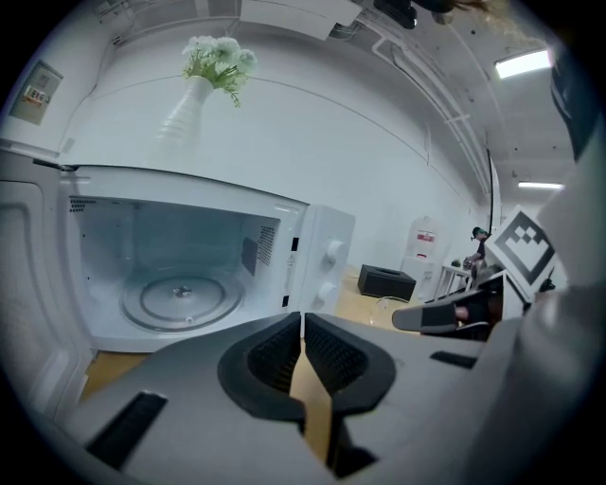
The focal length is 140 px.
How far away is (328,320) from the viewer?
9.0cm

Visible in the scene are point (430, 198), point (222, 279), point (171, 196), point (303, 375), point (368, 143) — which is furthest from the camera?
point (430, 198)

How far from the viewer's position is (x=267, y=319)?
0.09 m

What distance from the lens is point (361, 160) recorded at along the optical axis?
1152 millimetres

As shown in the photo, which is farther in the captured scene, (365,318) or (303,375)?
(365,318)

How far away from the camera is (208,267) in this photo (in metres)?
0.38

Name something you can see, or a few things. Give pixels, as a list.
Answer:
- glass turntable (179, 299)

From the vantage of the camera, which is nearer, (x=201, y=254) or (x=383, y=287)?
(x=201, y=254)

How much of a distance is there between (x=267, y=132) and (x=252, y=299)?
1133 millimetres

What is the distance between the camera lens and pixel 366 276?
509 millimetres

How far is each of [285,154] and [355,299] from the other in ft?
3.38

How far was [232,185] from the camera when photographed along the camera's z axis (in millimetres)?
154

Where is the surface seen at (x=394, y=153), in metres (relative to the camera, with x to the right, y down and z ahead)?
(1.014, -0.976, 1.266)

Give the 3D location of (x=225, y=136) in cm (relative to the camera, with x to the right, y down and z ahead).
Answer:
(-54.1, -75.3, 81.1)

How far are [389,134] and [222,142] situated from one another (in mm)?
1663

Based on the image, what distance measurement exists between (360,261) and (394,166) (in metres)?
1.10

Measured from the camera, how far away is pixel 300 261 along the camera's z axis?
230 mm

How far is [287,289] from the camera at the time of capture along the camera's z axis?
0.24m
